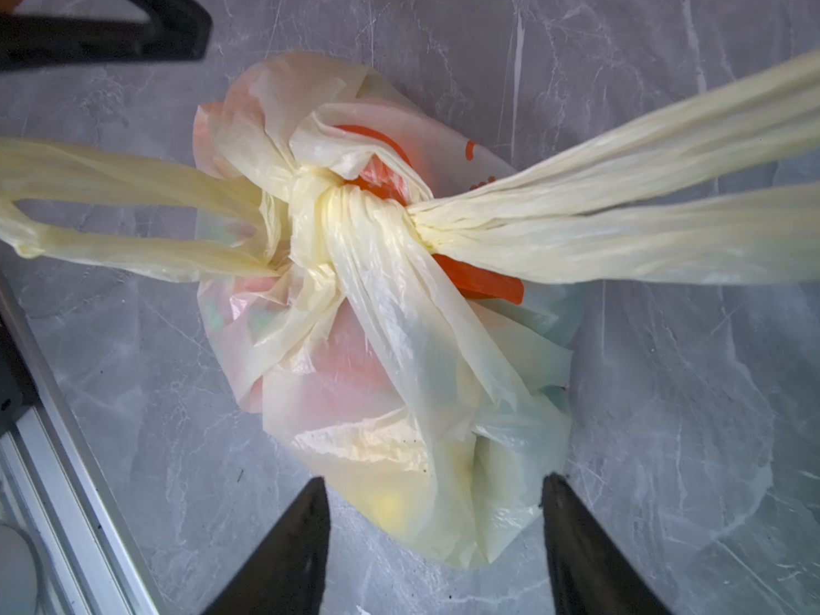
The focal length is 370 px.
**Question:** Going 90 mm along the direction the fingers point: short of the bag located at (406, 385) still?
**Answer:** no

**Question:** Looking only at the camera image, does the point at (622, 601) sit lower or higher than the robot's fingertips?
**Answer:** lower

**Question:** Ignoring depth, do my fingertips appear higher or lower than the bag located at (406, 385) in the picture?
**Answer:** lower

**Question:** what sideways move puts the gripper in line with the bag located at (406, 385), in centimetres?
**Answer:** left by 1.1 cm

